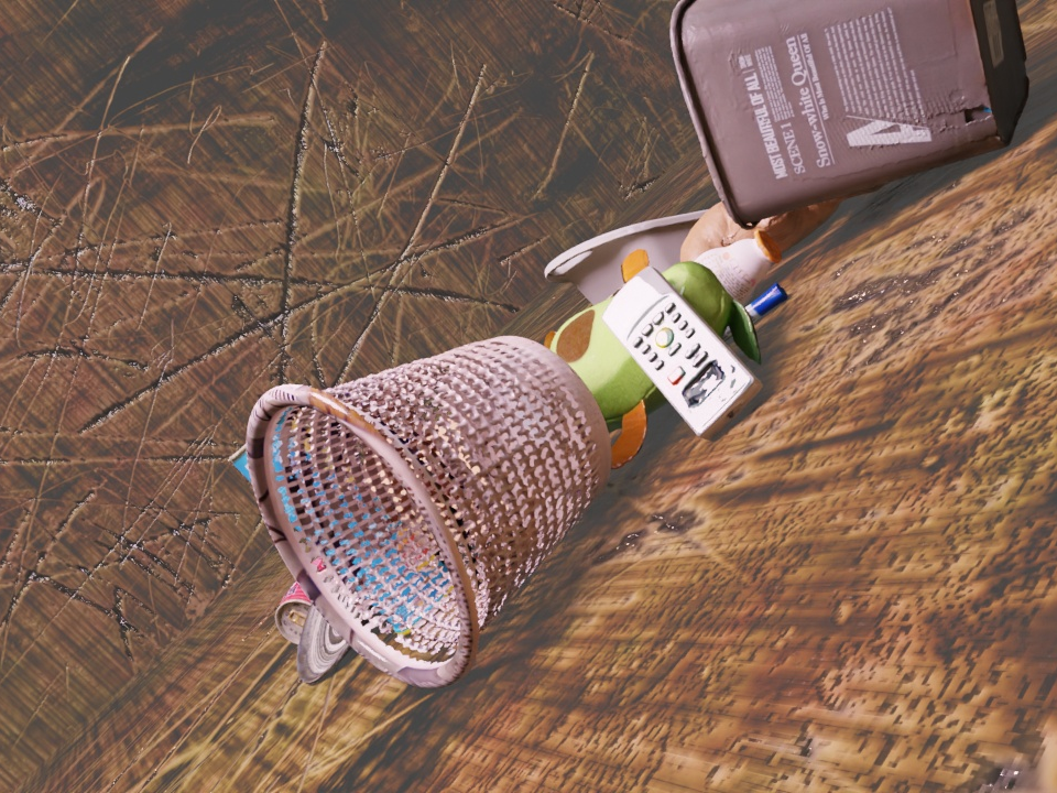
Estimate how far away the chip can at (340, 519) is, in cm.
86.3
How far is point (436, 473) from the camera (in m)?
0.946
